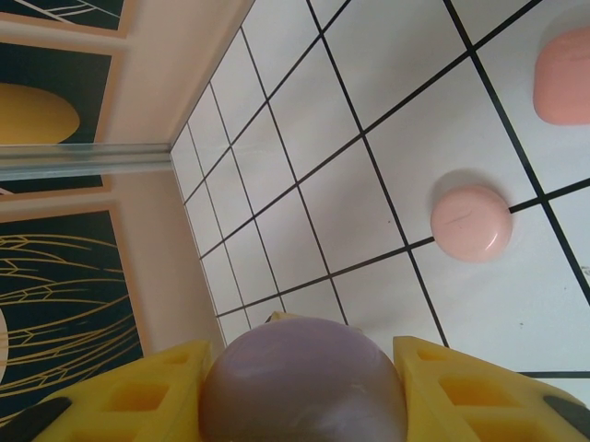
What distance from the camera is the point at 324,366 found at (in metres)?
0.08

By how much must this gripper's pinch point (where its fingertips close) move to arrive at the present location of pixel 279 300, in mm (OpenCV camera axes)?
(-20, 57, 348)

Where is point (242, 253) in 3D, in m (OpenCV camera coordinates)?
(-0.070, 0.039, 0.494)

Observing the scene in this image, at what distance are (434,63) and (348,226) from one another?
0.487 ft

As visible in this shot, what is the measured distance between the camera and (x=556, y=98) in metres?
0.18

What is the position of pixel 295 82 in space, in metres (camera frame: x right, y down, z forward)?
(0.001, -0.140, 0.356)

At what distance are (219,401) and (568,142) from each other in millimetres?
215

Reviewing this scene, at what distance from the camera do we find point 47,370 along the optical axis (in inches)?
20.25

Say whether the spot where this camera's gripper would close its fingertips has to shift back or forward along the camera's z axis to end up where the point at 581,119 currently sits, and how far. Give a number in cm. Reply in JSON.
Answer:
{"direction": "forward", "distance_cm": 8.2}

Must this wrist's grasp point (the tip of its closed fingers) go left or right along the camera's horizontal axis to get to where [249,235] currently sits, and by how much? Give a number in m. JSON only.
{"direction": "left", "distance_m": 0.061}

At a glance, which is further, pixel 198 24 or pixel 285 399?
pixel 198 24

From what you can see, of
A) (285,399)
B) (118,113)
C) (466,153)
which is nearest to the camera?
(285,399)

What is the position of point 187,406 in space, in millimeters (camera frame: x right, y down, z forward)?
(-21, 35, 71)

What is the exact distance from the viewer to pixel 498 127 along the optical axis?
8.61 inches

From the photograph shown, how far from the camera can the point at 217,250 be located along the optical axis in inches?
21.87

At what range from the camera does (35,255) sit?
55.0 cm

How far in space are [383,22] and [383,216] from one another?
14.7 cm

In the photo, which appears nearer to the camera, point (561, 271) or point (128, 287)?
point (561, 271)

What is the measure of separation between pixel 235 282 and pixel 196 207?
0.485 feet

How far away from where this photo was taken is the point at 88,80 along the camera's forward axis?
0.47m

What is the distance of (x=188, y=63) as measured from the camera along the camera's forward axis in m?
0.50

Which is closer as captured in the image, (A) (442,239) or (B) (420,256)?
(A) (442,239)

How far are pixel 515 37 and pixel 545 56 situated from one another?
0.03 m

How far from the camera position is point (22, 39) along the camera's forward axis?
0.39 m

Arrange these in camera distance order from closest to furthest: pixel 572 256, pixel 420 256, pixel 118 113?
pixel 572 256 → pixel 420 256 → pixel 118 113

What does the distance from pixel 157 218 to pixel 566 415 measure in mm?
681

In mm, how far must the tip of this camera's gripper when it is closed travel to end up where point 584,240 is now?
185
